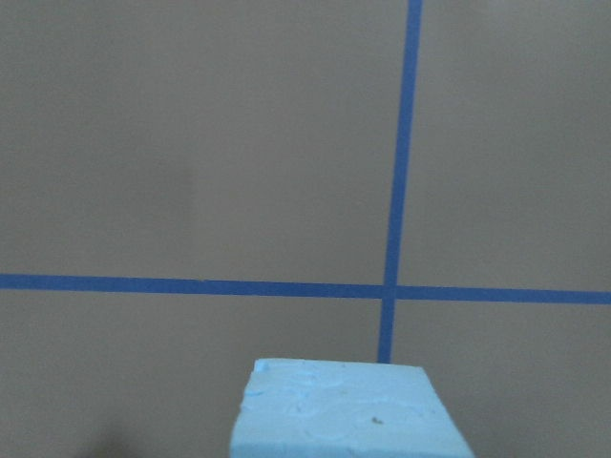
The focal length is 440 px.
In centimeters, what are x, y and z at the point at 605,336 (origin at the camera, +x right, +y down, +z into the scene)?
(23.7, 8.3, 34.8)

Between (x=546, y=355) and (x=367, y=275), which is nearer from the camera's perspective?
(x=367, y=275)

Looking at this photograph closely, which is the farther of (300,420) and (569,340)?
(569,340)

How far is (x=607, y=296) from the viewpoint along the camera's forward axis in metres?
0.345

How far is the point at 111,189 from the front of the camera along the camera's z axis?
11.35 inches

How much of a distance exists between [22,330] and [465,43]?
35.8 cm

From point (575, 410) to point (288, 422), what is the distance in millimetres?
334

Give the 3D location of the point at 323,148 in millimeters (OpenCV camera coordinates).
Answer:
(12, -57, 305)

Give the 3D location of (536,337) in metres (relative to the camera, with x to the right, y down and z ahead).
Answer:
(0.177, 0.082, 0.339)

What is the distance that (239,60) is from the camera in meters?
0.292

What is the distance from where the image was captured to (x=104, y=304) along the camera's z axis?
29.4 centimetres

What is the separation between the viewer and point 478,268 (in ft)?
1.076

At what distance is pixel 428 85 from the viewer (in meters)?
0.311

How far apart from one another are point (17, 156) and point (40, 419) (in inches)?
6.83

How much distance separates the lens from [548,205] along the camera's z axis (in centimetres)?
33.1

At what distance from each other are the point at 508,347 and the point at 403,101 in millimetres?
201

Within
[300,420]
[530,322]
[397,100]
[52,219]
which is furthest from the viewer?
[530,322]

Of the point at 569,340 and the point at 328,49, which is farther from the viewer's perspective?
the point at 569,340

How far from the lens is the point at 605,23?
1.068 ft

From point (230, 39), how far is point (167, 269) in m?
0.158

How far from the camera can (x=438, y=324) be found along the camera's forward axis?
32.7 centimetres

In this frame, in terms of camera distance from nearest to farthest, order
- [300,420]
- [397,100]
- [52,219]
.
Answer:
[300,420] < [52,219] < [397,100]
